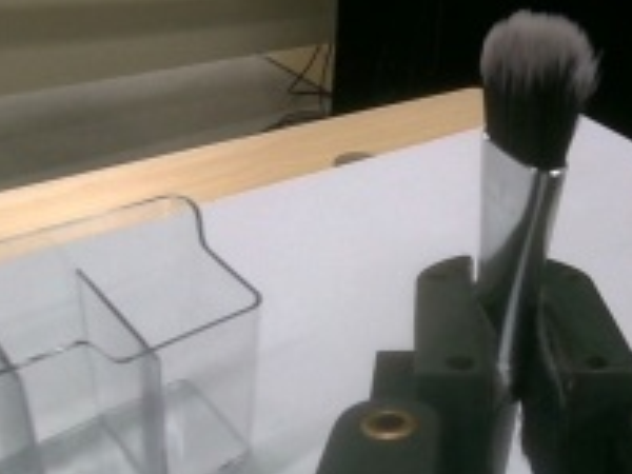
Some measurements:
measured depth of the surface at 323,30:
198.5 cm
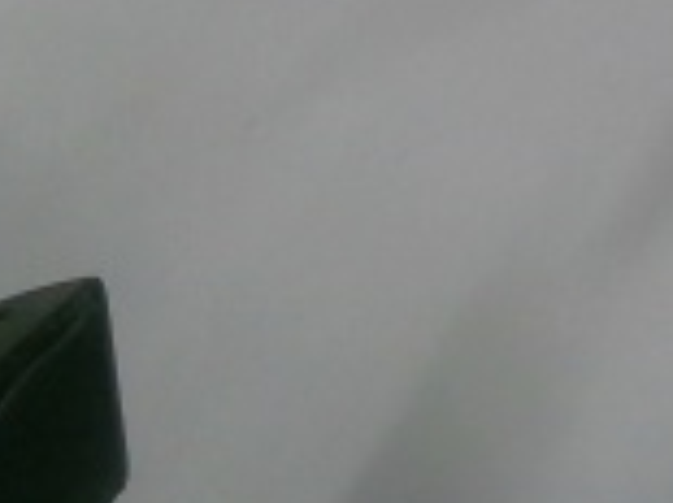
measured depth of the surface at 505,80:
20.2 cm
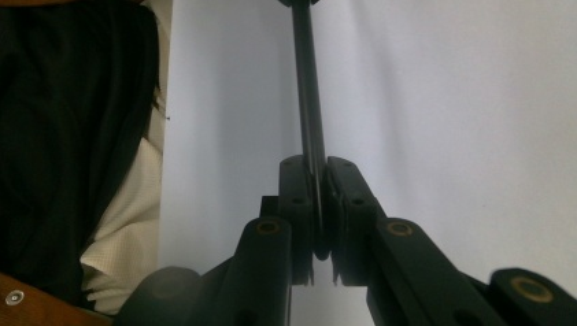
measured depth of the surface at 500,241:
14.9 cm
